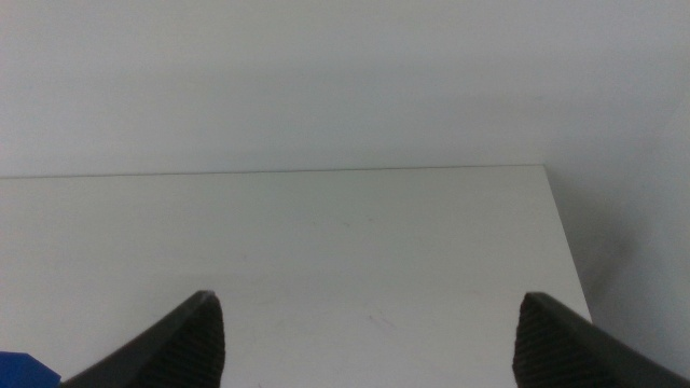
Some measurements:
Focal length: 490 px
1. how much distance between gripper fingers and the blue cube at (23, 371)
Use centimeters. Say it as you would aloud.
Thirty-nine centimetres.
